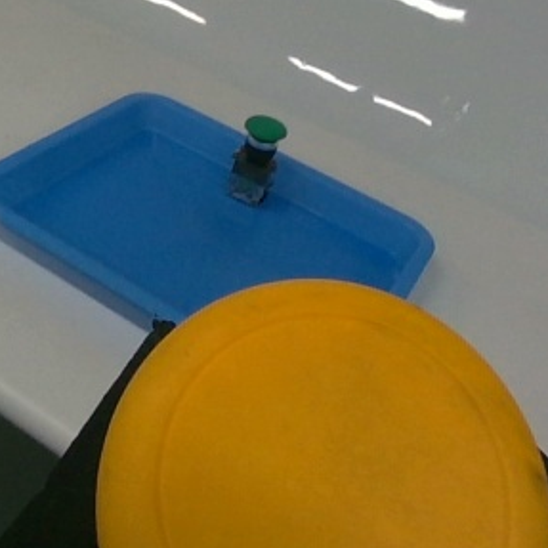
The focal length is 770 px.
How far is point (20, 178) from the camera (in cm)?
62.6
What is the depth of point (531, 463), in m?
0.070
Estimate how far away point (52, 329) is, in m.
0.524
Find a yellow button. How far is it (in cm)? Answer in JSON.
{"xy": [319, 463], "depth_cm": 6.6}
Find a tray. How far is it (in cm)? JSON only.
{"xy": [119, 197], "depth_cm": 65.8}
